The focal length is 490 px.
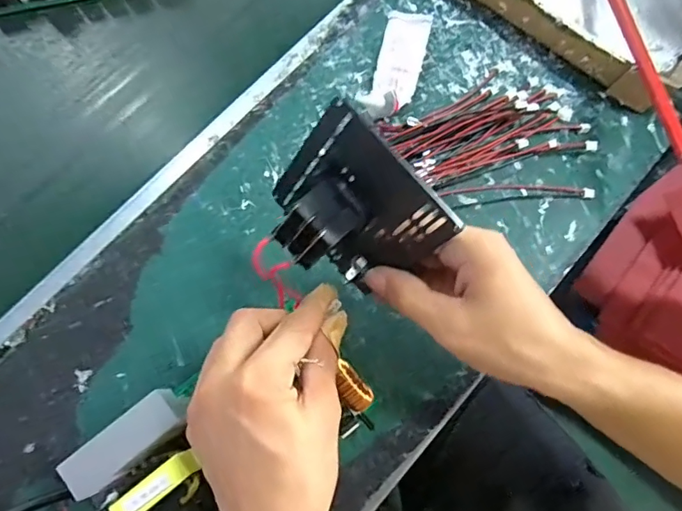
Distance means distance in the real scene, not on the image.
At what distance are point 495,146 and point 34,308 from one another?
0.37 metres

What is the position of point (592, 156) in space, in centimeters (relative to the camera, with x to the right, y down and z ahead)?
(20.0, -7.8, 37.7)

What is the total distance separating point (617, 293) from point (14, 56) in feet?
2.85

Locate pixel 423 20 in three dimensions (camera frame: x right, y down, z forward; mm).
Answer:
(70, -195, 412)

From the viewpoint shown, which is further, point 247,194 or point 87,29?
point 87,29

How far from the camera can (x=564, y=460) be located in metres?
0.45

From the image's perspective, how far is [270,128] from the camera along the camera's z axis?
1.307 ft

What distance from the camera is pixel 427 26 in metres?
0.41

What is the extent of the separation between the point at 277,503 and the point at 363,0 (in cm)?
39.9

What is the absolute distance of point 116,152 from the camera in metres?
0.43

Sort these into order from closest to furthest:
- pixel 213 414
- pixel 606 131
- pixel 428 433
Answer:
pixel 213 414, pixel 428 433, pixel 606 131

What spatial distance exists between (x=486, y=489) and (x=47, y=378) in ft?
1.24

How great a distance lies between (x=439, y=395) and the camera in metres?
0.33

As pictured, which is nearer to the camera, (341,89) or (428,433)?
(428,433)

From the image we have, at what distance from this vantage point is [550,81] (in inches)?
15.58

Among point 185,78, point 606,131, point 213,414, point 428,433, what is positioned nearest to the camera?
point 213,414

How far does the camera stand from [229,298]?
365mm

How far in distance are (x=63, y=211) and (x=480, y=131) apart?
0.34 metres

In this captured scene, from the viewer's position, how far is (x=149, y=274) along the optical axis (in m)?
0.37

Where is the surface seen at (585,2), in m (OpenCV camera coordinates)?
(0.213, -0.219, 0.420)

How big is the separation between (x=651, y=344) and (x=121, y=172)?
76.1 centimetres

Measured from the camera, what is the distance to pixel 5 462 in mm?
338

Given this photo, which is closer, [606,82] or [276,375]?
[276,375]
